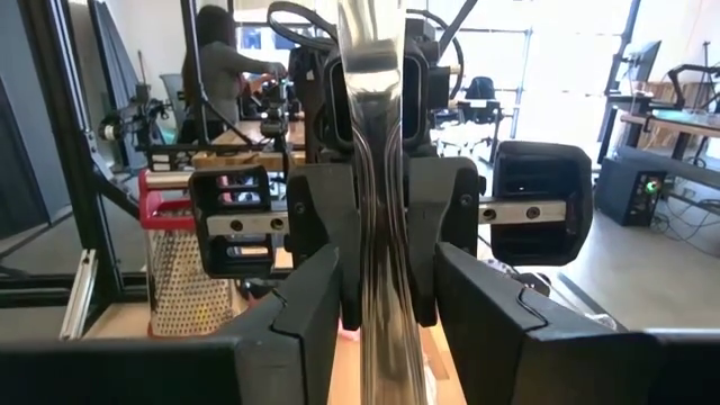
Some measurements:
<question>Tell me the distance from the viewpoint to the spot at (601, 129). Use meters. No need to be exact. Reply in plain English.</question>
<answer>Roughly 3.9 meters from the viewpoint.</answer>
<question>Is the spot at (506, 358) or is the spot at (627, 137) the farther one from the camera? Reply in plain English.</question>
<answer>The spot at (627, 137) is further away.</answer>
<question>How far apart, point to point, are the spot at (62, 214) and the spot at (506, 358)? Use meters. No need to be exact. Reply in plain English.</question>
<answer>approx 3.7 meters</answer>
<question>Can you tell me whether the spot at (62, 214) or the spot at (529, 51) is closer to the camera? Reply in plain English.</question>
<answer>Looks like the spot at (62, 214).</answer>
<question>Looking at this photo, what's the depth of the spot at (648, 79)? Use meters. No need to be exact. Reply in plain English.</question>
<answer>Somewhere near 3.5 meters.</answer>
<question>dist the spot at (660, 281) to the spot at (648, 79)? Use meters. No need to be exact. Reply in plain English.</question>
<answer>About 2.2 meters.</answer>
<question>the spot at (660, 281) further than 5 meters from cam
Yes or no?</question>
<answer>No</answer>
